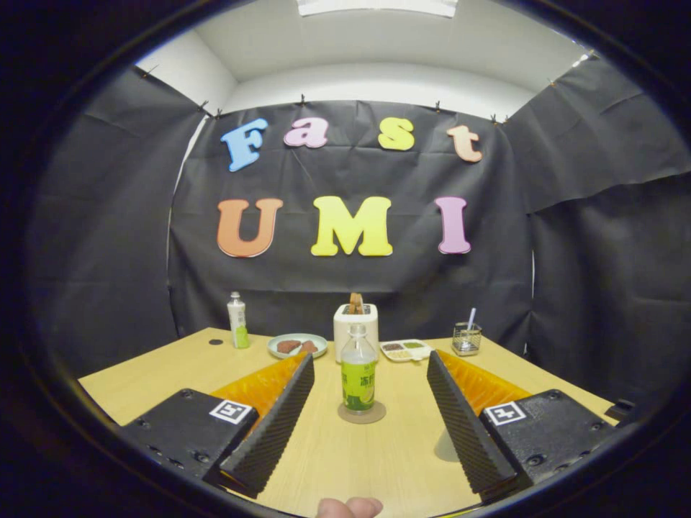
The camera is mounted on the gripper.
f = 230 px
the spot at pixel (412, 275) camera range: 89 centimetres
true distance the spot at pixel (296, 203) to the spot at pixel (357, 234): 29 centimetres
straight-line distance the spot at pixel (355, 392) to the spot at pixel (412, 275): 64 centimetres
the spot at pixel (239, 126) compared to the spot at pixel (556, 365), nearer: the spot at pixel (556, 365)
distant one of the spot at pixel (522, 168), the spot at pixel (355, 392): the spot at pixel (522, 168)
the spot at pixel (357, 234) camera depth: 91 centimetres
